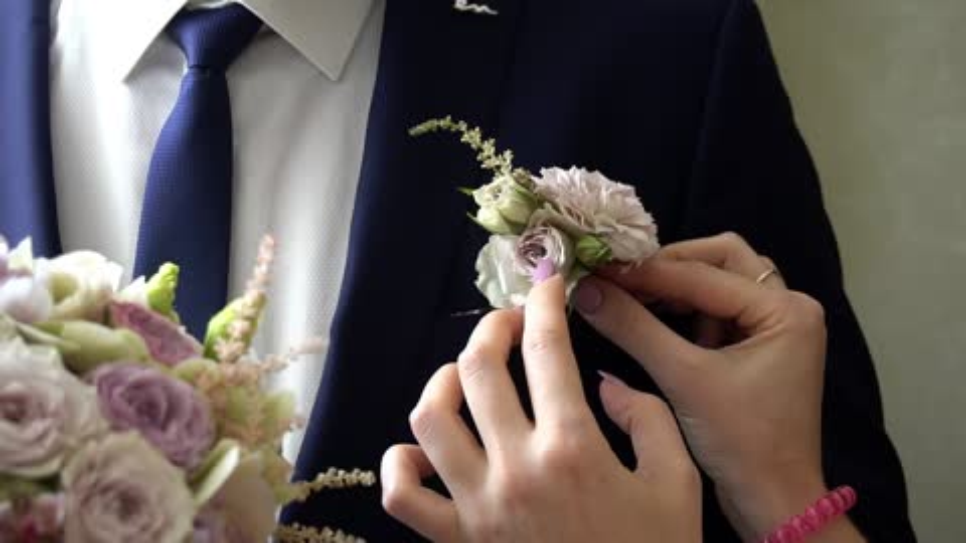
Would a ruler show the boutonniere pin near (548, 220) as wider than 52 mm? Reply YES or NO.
YES
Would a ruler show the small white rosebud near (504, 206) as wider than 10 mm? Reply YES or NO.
YES
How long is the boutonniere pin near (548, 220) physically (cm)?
Estimated 12.1 cm.
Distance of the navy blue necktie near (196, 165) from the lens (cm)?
The depth is 79.7 cm.
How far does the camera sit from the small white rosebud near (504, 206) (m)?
Depth: 0.742 m.
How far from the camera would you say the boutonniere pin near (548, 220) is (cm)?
Around 74.4 cm.
